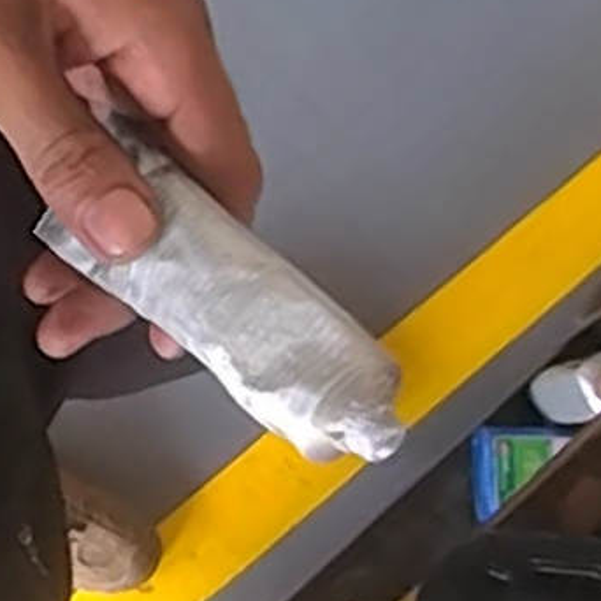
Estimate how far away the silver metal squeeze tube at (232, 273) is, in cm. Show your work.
Endpoints: (100, 120), (400, 379)
True size ≈ 9.8 cm
Apparent size = √((400 − 100)² + (379 − 120)²) = 396 px
Focal length ≈ 1160 px
Distance from the camera = focal length × true size ÷ apparent size = 1160 × 9.8 ÷ 396 = 28.7 cm
